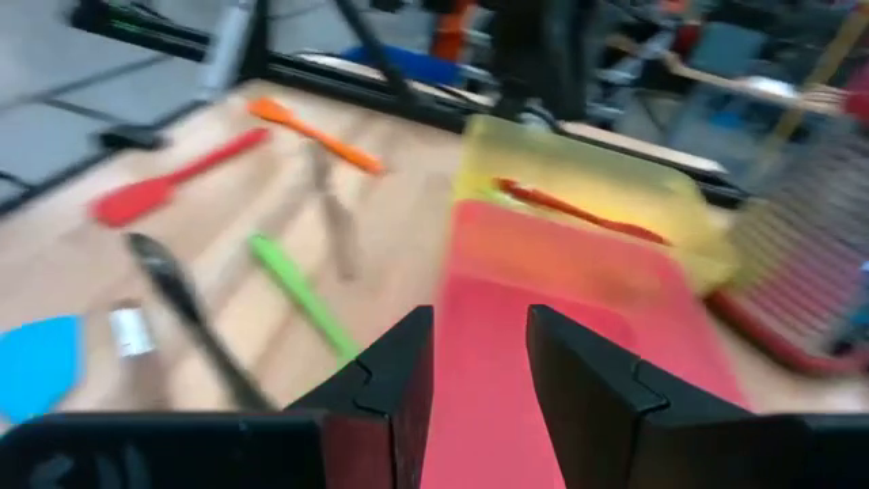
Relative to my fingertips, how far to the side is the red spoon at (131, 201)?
270 millimeters left
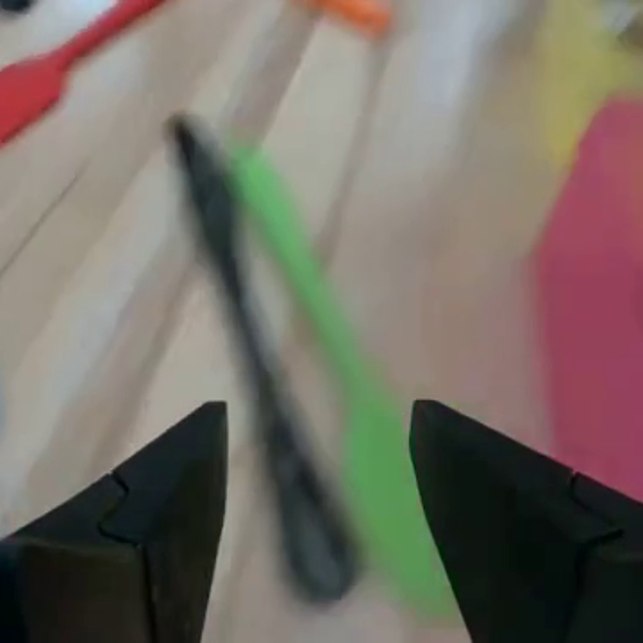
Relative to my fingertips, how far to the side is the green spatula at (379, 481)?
27 millimeters right
